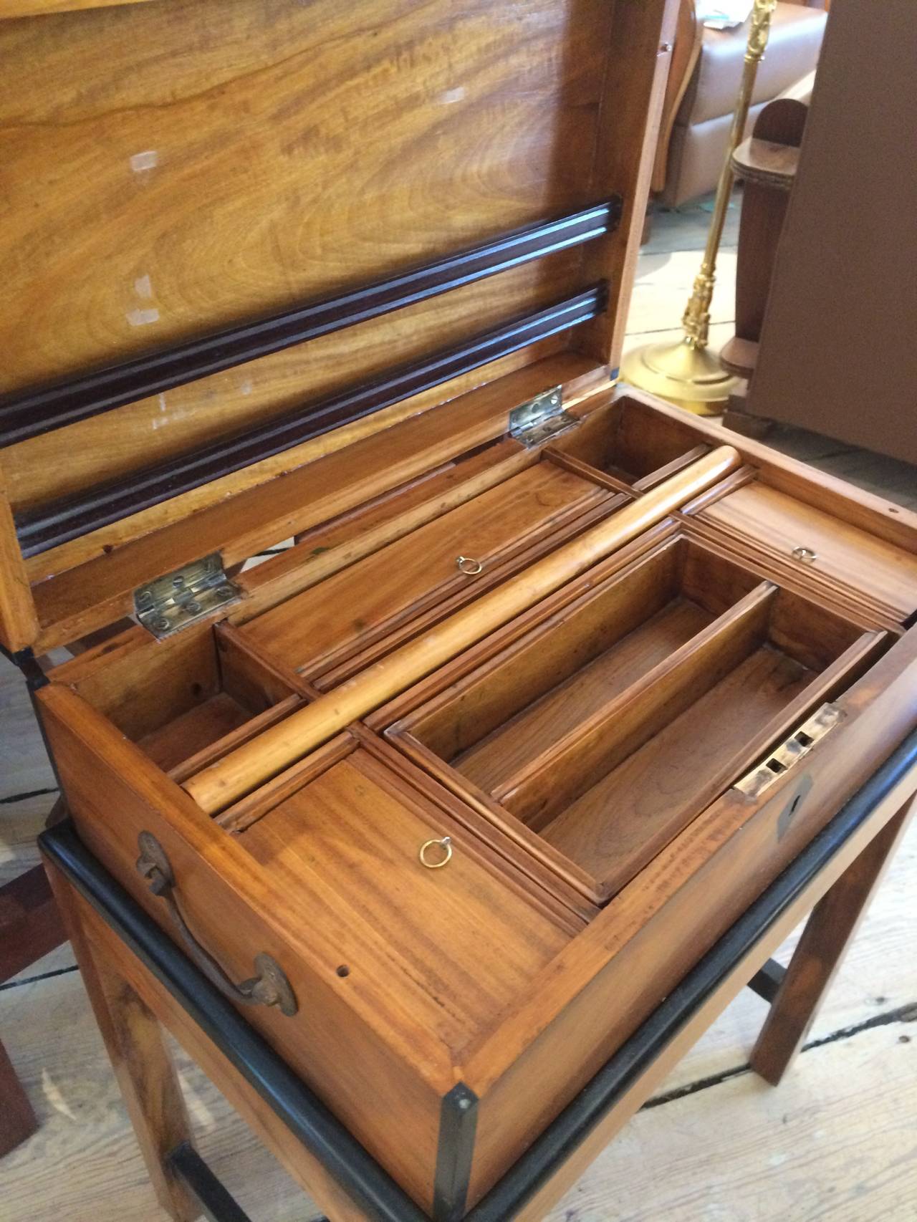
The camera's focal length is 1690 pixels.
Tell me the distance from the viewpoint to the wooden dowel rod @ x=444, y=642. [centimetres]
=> About 113.2cm
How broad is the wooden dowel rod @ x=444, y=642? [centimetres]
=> About 2.2cm
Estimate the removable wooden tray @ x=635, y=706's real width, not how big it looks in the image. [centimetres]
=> About 18.1cm
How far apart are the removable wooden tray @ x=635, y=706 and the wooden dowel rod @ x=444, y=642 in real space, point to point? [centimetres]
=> About 13.5cm
